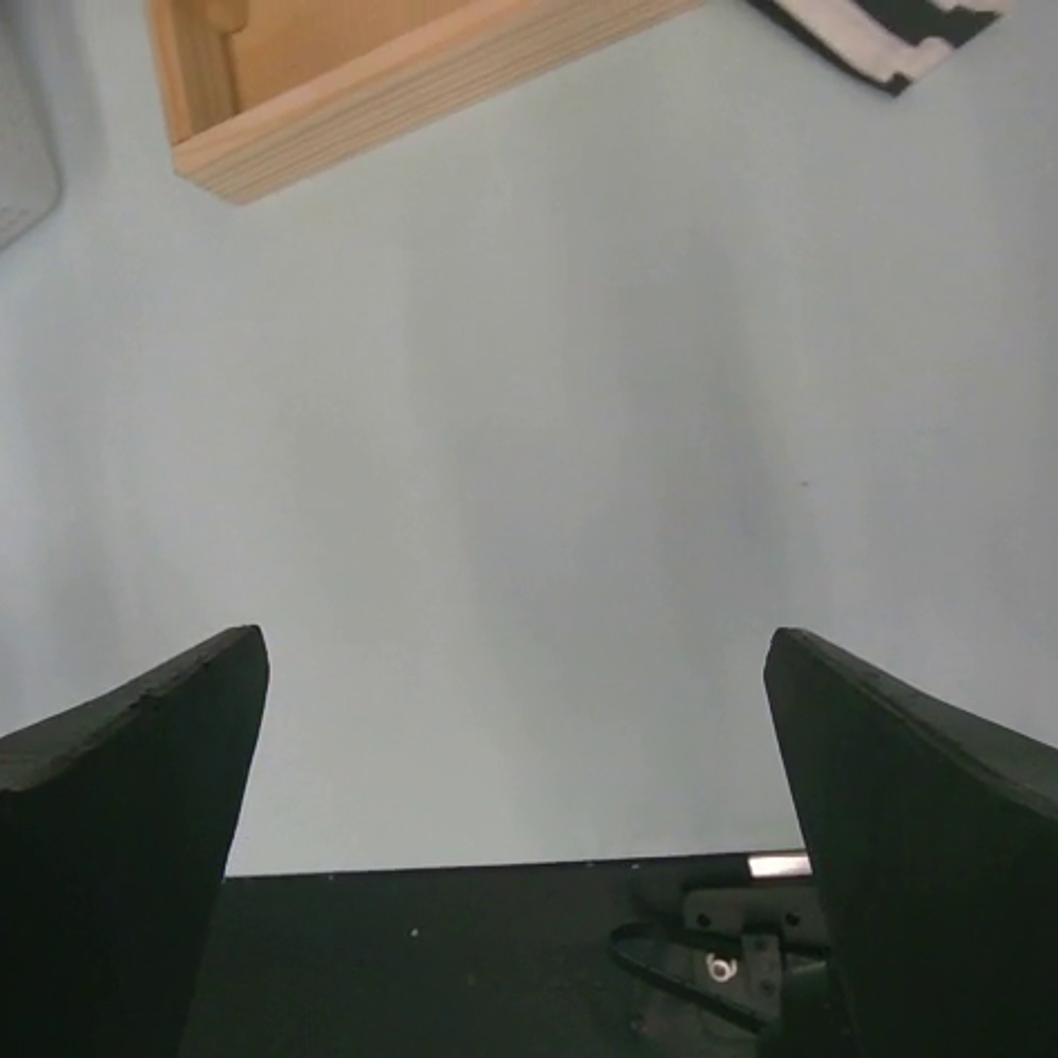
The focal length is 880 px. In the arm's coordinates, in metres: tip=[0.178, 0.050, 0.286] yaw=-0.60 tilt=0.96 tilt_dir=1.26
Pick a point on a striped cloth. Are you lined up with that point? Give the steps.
Striped cloth: pixel (885, 43)
Spot straight below the gripper: (747, 583)
Error right in the picture ~ 0.063 m
Error up in the picture ~ 0.234 m
Picture right, in the arm's axes = (cos(yaw), sin(yaw)) = (cos(-0.60), sin(-0.60)) = (0.825, -0.565)
Picture up, in the arm's axes = (-sin(yaw), cos(yaw)) = (0.565, 0.825)
Move = error right * picture right + error up * picture up = 0.063 * (0.825, -0.565) + 0.234 * (0.565, 0.825) = (0.184, 0.157) m
Goal = tip + move = (0.178, 0.050) + (0.184, 0.157) = (0.362, 0.207) m
Distance to move = sqrt(0.184**2 + 0.157**2) = 0.242 m
Lined up (within 0.02 m)? 0.242 >= 0.02, so no
